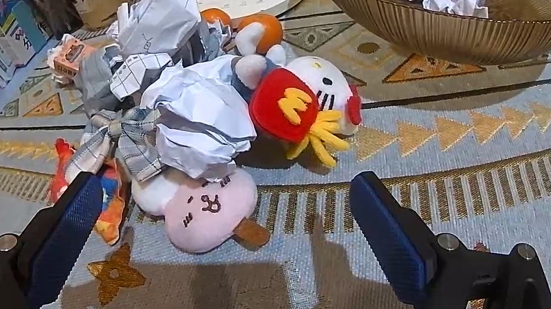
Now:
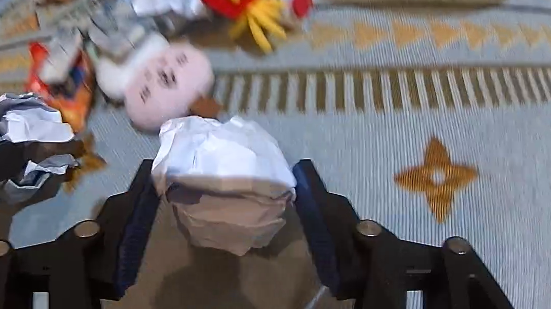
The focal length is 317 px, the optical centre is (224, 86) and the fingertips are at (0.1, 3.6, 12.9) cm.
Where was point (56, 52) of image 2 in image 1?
[84, 154]
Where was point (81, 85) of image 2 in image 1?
[113, 195]
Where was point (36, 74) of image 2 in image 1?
[63, 174]
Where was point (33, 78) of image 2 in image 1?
[60, 178]
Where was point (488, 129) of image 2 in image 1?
[530, 225]
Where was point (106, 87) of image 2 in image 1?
[141, 201]
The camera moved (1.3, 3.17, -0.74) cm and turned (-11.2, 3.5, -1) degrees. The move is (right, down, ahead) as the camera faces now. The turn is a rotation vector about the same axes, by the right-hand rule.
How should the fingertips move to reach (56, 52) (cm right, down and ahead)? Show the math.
Same point in image 1: (84, 154)
Lens distortion: too large to triangulate
Depth ≈ 18.3 cm
Right of the camera ≈ -10.8 cm
Down from the camera ≈ -2.2 cm
From the fingertips = (right, down, depth) - fingertips = (-10.8, -2.2, 18.3) - (0.1, 3.6, 12.9) = (-10.9, -5.8, 5.4) cm
Is that point where the fingertips would close? no
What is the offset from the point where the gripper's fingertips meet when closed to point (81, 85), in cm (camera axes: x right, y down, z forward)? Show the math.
Same point in image 1: (113, 195)
Lens distortion: too large to triangulate
Depth ≈ 19.4 cm
Right of the camera ≈ -9.4 cm
Down from the camera ≈ 0.0 cm
From the fingertips = (right, down, depth) - fingertips = (-9.4, 0.0, 19.4) - (0.1, 3.6, 12.9) = (-9.5, -3.6, 6.5) cm
Is that point where the fingertips would close? no
